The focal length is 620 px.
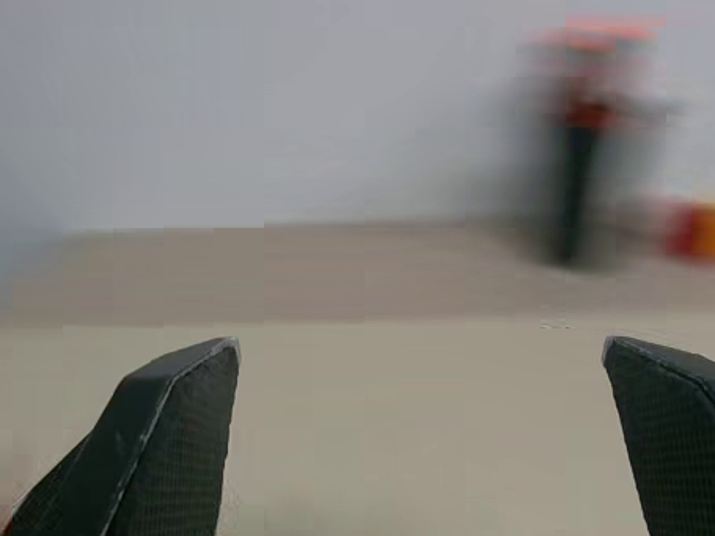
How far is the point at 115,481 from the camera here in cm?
6.2

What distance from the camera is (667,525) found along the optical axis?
0.081m

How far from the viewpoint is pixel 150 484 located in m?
0.065

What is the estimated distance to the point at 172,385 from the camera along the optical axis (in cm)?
7.5

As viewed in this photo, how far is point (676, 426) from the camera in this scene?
3.07 inches

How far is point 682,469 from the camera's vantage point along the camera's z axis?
76mm

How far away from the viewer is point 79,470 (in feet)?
0.210

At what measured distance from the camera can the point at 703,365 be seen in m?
0.080

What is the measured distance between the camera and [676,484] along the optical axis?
7.8 cm

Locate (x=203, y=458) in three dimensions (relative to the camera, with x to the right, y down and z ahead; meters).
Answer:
(-0.021, 0.026, 0.084)
